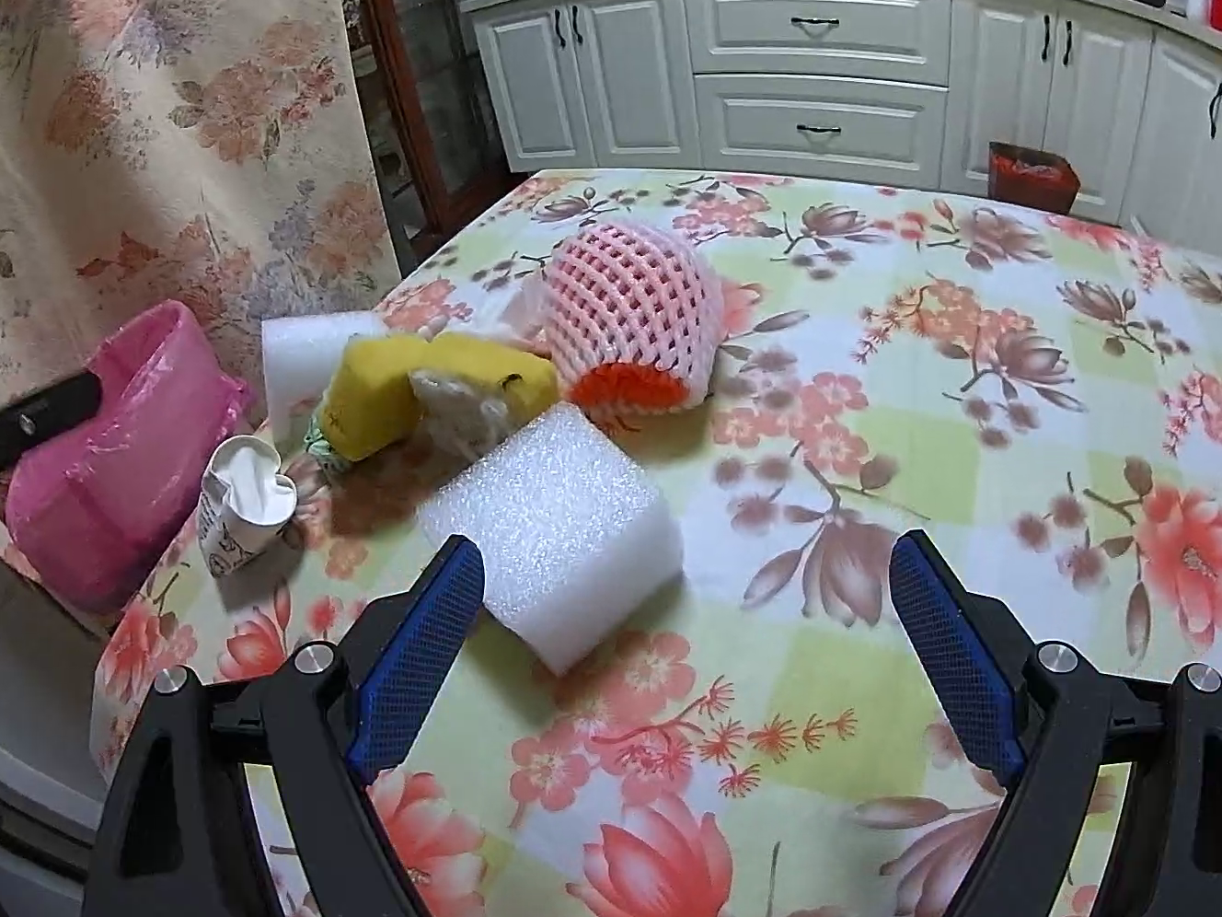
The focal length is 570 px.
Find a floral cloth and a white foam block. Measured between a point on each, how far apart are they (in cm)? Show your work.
Floral cloth: pixel (1136, 438), depth ≈ 21.7 cm
White foam block: pixel (574, 534), depth ≈ 16.6 cm
Difference in the image plane ≈ 25.8 cm
Depth difference = 21.7 - 16.6 = 5.1 cm
Total distance = √(difference in the image plane² + depth difference²) = √(25.8² + 5.1²) = 26.3 cm
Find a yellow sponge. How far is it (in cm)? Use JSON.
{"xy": [370, 410], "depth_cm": 21.4}
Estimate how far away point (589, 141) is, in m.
1.77
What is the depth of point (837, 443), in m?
0.24
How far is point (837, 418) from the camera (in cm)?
25.3
